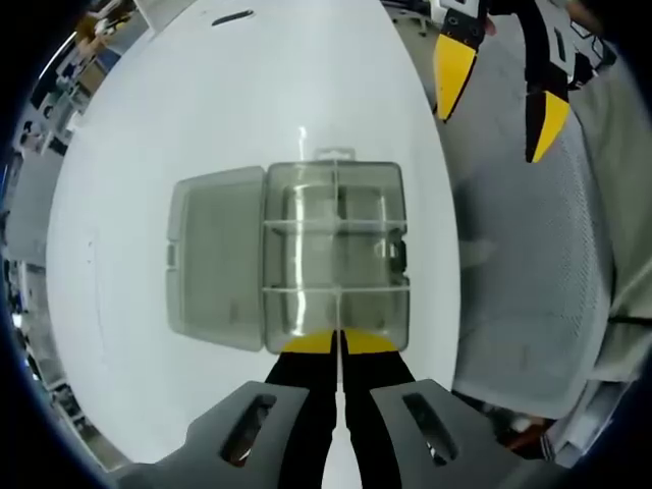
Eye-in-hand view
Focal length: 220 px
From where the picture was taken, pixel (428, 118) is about 240 millimeters away.
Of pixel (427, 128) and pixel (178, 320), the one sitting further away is pixel (427, 128).
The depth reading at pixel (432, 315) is 205 millimeters.
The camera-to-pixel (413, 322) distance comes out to 203 millimeters.
